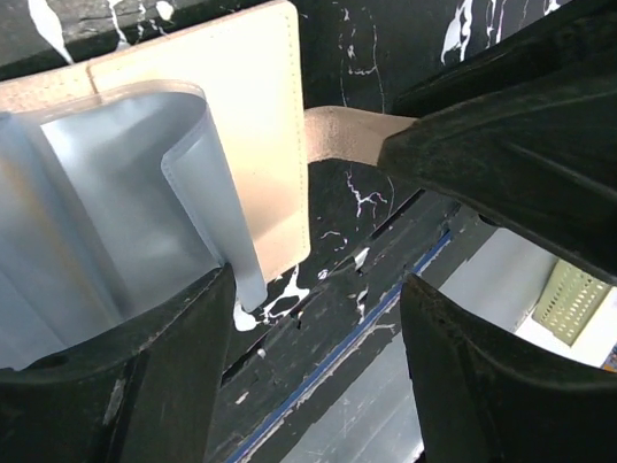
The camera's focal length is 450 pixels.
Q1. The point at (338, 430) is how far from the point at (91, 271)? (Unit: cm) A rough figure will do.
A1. 29 cm

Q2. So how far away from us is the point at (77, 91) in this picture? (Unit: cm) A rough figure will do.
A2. 10 cm

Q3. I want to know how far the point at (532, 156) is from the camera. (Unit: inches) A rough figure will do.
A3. 5 in

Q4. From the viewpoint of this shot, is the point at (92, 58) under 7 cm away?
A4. No

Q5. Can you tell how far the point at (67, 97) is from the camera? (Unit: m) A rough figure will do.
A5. 0.10 m

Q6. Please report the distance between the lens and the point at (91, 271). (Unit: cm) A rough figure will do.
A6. 12 cm

